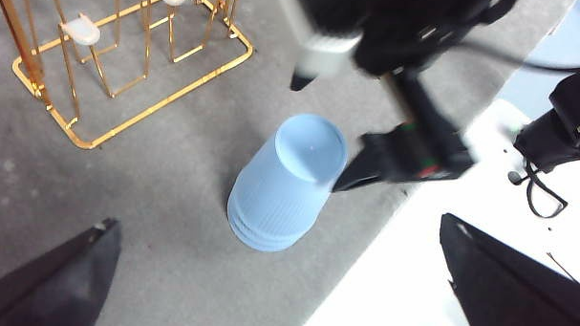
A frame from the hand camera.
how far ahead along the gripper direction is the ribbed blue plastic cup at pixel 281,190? Around 7.3 inches forward.
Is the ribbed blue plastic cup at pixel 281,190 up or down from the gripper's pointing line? Go down.
